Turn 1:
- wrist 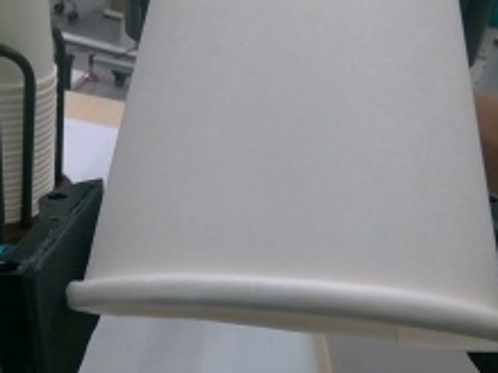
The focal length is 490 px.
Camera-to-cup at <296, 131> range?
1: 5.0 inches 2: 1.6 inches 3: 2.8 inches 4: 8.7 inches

3

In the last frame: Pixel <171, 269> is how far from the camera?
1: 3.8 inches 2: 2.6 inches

2

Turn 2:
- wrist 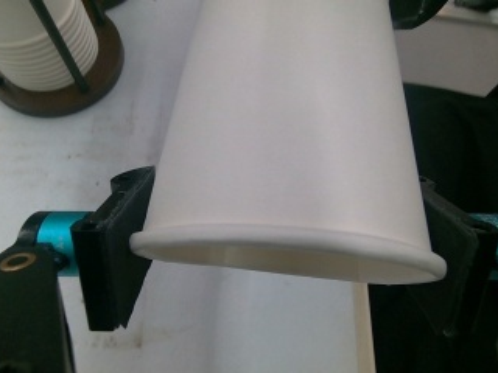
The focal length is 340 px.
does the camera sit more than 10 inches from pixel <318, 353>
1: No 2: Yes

1

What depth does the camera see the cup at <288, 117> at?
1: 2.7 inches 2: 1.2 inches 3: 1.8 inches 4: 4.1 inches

1

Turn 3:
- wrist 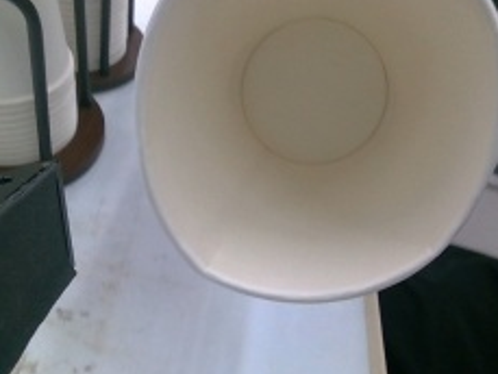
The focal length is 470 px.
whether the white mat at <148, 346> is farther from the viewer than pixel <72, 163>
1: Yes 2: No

2

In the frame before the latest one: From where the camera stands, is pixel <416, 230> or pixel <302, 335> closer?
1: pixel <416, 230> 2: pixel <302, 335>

1

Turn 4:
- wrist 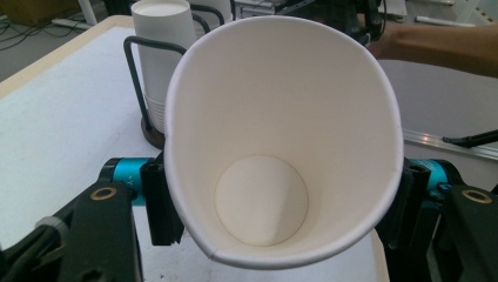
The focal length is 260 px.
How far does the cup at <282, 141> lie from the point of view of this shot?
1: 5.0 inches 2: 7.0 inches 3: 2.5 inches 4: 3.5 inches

1

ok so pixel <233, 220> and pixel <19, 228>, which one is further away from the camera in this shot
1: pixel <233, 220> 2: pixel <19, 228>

2

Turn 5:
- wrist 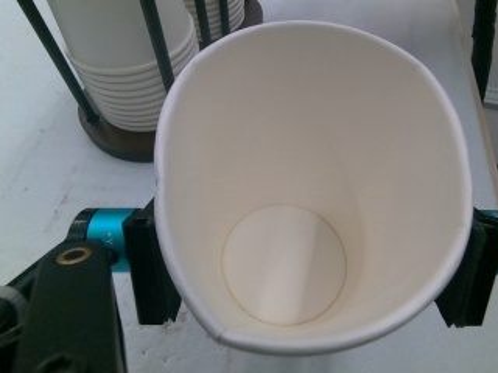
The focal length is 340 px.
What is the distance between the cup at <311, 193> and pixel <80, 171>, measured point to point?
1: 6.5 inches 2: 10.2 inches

1

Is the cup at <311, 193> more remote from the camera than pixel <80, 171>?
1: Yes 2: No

2

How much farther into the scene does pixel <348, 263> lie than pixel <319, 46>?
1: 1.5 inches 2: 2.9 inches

1

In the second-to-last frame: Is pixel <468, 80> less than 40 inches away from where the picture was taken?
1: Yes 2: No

2

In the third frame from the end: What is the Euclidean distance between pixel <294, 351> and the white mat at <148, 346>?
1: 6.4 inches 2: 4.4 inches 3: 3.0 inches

3

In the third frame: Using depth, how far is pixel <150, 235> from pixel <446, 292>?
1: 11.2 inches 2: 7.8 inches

1

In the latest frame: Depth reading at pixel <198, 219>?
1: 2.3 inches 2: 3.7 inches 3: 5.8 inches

2

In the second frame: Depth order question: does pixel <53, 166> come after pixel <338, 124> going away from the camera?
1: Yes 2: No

1

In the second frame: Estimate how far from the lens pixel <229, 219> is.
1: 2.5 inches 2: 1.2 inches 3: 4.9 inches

1

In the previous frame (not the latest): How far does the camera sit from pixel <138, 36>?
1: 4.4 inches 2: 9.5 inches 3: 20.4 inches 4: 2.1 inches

2

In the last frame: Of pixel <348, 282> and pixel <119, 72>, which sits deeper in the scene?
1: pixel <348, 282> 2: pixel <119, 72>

2

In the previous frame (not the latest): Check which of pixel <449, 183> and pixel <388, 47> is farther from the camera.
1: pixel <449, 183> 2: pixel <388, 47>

2

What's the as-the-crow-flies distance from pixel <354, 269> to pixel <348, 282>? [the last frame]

0.3 inches

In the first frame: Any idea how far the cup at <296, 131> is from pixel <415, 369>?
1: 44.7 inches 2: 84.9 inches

1

